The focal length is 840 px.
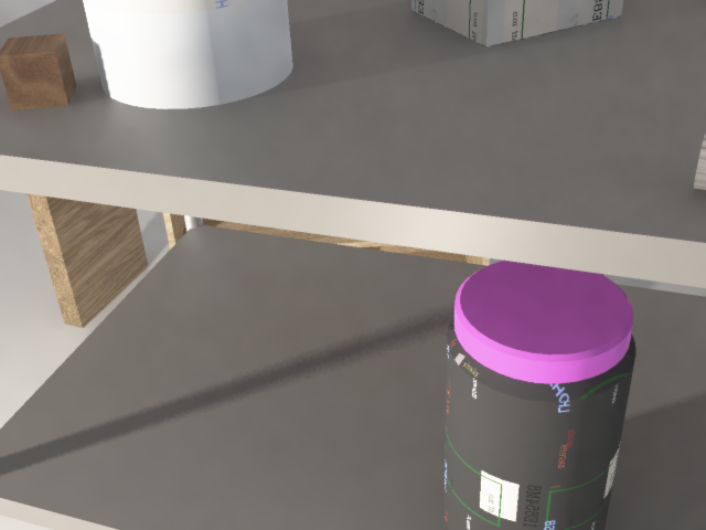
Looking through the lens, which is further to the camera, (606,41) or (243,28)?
(606,41)

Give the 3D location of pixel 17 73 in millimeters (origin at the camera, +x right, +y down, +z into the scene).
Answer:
(-141, -80, 353)

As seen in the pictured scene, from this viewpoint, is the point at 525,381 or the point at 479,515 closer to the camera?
the point at 525,381

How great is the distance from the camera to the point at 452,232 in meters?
0.277

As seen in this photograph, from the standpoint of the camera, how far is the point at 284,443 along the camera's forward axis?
1.608 feet

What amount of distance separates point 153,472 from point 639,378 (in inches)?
11.72

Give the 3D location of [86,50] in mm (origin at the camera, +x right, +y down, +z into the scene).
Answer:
(-134, -108, 424)

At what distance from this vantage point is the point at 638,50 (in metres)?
0.388

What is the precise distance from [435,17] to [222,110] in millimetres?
142

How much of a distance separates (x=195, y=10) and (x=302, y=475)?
0.259 meters

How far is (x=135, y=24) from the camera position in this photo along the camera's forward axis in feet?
1.107

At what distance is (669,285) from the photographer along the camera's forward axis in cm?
257.4

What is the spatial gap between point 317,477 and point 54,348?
85.19 inches

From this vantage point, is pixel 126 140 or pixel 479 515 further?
pixel 479 515

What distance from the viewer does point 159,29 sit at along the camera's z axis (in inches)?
13.24

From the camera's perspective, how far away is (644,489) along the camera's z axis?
1.474ft

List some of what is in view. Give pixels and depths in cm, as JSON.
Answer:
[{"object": "cube", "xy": [36, 72], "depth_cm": 35.4}, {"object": "jar", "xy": [535, 398], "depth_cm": 34.0}]

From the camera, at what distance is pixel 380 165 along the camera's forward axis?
303 mm
